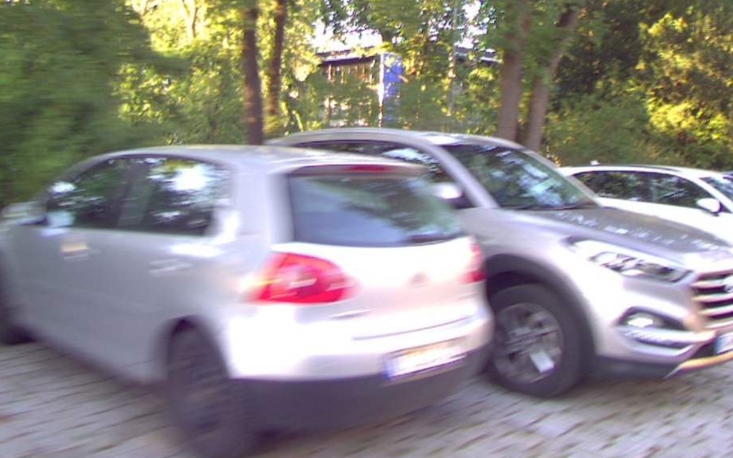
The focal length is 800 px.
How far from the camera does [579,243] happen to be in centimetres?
498

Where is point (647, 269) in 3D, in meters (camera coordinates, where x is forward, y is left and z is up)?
(4.90, -1.62, -0.22)

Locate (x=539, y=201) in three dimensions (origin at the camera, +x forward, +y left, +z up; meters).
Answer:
(5.54, -1.15, 0.19)

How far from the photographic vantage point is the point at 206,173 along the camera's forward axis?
13.3 ft

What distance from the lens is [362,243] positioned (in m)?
3.69

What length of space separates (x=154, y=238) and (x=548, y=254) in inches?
96.2

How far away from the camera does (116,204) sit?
4.55m

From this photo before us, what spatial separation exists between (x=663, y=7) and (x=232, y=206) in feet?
70.9

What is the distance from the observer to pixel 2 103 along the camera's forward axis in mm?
6951

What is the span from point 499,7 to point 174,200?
32.8 ft

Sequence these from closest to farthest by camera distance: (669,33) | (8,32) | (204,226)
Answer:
(204,226) < (8,32) < (669,33)

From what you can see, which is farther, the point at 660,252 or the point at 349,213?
the point at 660,252

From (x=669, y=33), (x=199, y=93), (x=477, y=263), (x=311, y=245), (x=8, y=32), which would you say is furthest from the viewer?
(x=199, y=93)

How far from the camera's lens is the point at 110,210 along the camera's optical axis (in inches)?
181

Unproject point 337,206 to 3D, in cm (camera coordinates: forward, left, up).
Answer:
(435, 17, 12)

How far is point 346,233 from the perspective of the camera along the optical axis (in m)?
3.67

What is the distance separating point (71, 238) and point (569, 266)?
3028mm

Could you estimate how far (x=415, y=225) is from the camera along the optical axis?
4034 mm

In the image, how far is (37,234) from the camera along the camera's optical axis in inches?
198

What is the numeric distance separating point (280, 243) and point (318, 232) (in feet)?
0.60

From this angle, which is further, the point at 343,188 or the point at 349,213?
the point at 349,213

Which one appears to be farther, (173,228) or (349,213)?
(349,213)

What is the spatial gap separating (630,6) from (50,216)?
23767 millimetres
